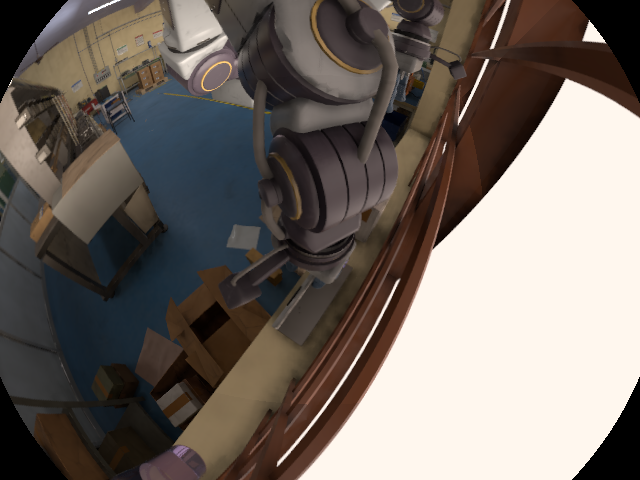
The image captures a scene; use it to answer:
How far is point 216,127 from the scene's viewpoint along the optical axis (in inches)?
91.11

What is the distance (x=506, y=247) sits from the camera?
0.299 ft

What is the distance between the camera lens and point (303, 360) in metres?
0.300

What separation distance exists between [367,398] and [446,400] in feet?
0.350

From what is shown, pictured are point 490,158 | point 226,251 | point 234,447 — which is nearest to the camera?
point 490,158

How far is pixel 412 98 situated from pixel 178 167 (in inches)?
98.27

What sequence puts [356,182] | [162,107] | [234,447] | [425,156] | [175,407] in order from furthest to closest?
[162,107]
[175,407]
[425,156]
[234,447]
[356,182]

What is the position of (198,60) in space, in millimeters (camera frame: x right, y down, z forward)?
(-163, -241, 173)

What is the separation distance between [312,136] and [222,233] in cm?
163.5

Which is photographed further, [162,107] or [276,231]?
[162,107]

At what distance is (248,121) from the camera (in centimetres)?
239.3

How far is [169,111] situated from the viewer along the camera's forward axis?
2.699 metres

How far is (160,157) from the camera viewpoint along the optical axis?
1.990 metres

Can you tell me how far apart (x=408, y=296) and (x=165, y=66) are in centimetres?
1005.7

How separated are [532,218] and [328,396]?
0.997ft

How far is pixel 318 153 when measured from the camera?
0.083 metres

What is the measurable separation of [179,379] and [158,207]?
1.548 meters

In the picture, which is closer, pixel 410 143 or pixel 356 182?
pixel 356 182

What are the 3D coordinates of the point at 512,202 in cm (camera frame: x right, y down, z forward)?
(13.3, -2.6, 10.0)

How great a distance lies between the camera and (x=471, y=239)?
147mm

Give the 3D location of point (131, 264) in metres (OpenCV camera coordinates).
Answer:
(-1.535, 0.200, 1.212)

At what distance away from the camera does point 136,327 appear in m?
1.063

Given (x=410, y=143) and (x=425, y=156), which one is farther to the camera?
(x=410, y=143)
